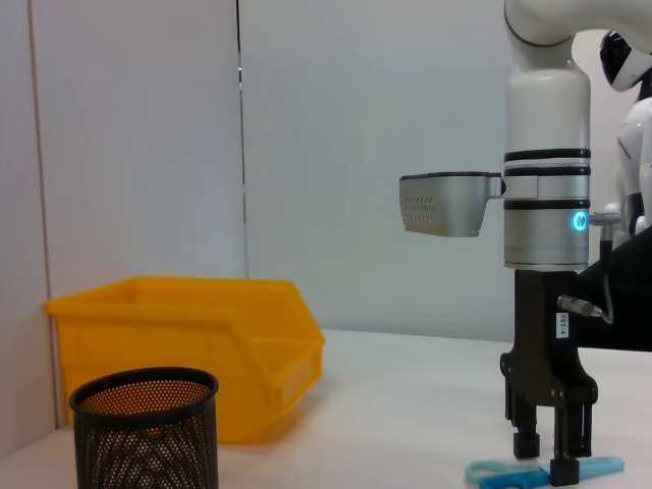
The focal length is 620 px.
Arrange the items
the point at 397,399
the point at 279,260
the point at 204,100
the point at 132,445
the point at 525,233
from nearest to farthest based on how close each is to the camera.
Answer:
the point at 132,445 → the point at 525,233 → the point at 397,399 → the point at 204,100 → the point at 279,260

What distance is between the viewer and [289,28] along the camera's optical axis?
888mm

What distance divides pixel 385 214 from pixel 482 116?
0.607 feet

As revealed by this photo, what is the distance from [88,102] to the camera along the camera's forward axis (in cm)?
60.5

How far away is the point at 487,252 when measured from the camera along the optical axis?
854 mm

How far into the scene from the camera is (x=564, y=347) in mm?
426

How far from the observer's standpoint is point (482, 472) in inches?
18.19

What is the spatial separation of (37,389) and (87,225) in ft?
0.52

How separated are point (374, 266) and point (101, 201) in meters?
0.41

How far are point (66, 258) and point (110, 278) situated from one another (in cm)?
6.7

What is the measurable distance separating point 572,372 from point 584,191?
0.12 metres

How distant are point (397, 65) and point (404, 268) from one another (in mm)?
282

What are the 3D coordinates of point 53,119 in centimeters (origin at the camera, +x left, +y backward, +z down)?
(23.8, -56.2, -11.4)

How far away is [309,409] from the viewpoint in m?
0.61

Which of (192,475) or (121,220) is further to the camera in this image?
(121,220)

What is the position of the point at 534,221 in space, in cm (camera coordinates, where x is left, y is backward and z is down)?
(-14.7, -42.5, -1.7)

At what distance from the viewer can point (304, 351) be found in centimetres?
57.5

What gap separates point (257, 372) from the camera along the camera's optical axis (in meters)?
0.50

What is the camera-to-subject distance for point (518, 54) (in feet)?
1.48

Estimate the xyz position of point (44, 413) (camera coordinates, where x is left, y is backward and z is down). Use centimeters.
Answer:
(24.4, -55.8, 14.8)

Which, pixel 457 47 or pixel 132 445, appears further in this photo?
pixel 457 47

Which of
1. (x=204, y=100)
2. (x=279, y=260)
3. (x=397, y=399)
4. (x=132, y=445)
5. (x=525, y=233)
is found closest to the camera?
(x=132, y=445)

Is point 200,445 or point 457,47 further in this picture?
point 457,47
